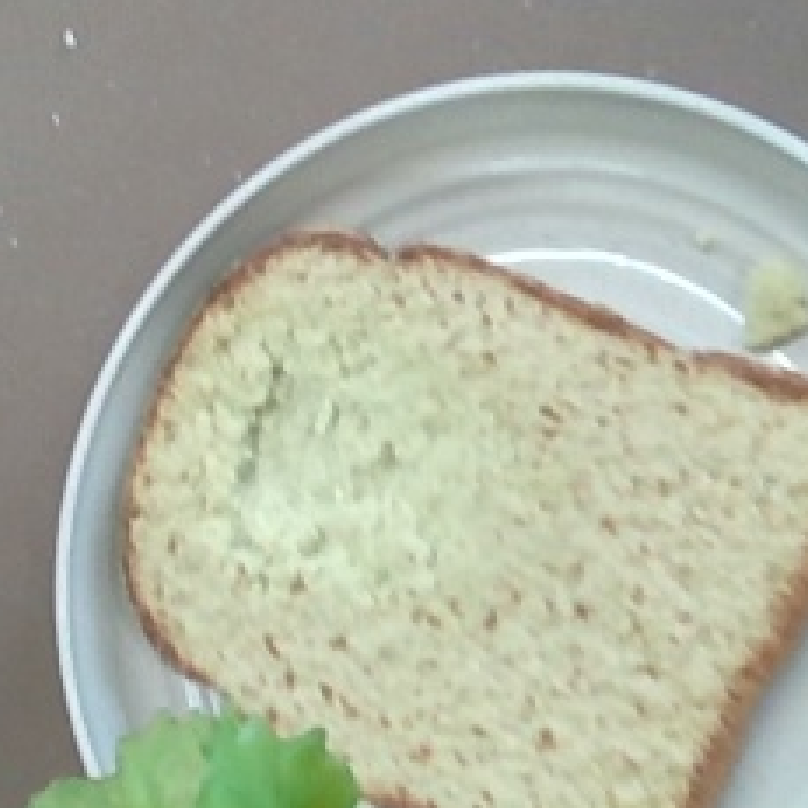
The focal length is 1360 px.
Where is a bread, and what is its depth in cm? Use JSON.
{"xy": [477, 533], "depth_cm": 26.7}
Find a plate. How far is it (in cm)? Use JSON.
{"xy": [634, 194], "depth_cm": 26.9}
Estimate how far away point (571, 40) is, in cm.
29.4
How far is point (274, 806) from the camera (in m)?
0.15
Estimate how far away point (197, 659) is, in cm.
28.6
